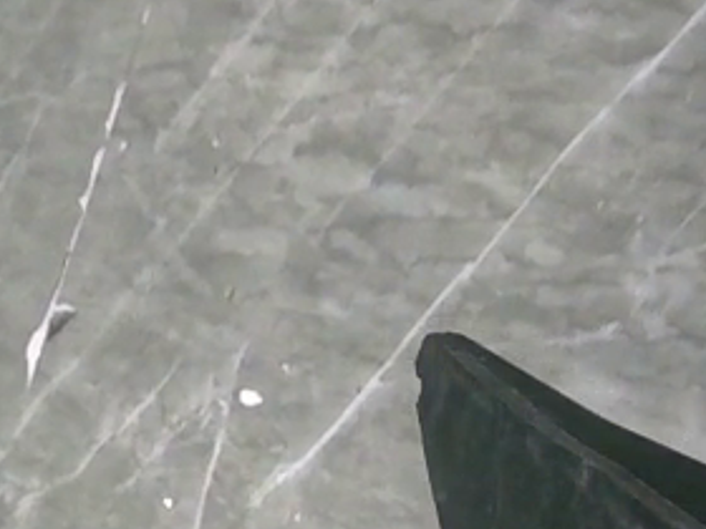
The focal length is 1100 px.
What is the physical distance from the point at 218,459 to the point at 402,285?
0.08 meters

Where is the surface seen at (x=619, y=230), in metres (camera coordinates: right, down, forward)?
(0.066, -0.009, 0.300)

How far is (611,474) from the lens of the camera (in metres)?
0.10

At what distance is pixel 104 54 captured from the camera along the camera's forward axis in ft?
1.22

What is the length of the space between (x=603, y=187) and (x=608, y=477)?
21.2 centimetres

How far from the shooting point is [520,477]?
11.4cm

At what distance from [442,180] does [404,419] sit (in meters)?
0.07

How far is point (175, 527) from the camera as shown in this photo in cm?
34.9

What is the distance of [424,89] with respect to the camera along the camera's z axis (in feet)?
1.06

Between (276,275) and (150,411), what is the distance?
2.51 inches

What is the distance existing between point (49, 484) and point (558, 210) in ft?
0.64

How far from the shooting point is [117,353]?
0.36 metres

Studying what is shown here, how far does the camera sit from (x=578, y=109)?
1.001 ft

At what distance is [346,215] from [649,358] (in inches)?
3.60

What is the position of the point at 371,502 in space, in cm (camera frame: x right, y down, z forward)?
(0.4, 6.8, 32.3)

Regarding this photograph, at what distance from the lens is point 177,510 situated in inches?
13.75

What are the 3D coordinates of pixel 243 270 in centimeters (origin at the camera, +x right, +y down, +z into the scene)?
(-3.5, 0.2, 34.4)

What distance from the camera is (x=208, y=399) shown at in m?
0.35

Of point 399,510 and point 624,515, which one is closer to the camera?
point 624,515
